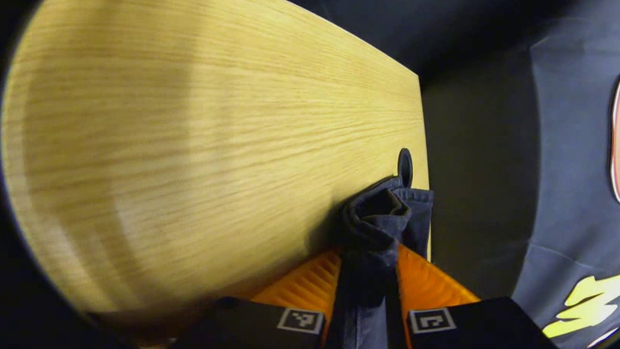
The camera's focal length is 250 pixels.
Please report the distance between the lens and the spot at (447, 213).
337 mm

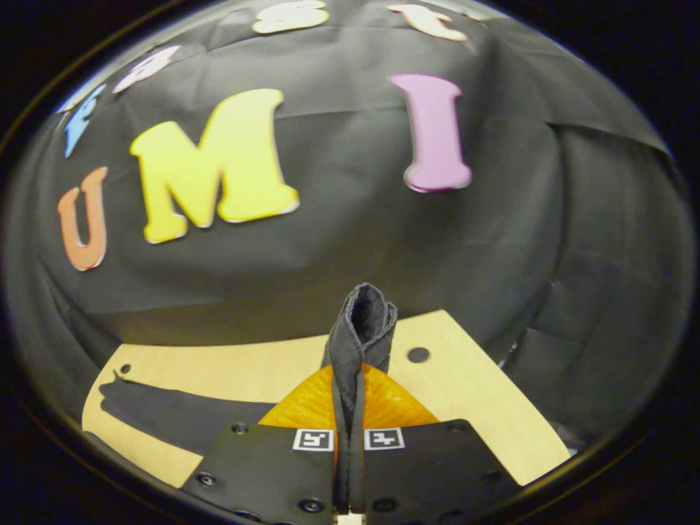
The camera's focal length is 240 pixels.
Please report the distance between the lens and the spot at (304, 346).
511 mm

